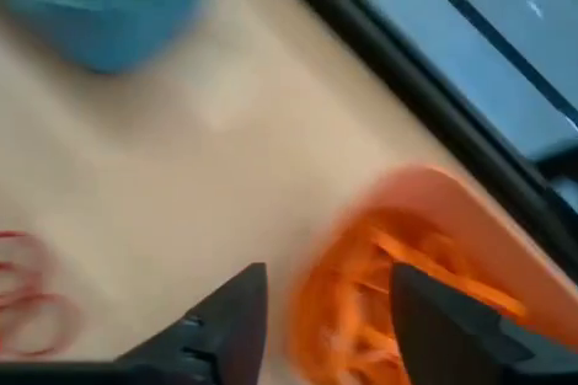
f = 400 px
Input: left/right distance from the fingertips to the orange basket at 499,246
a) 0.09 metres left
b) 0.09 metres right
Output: b
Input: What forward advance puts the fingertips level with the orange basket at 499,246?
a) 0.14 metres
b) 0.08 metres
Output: b
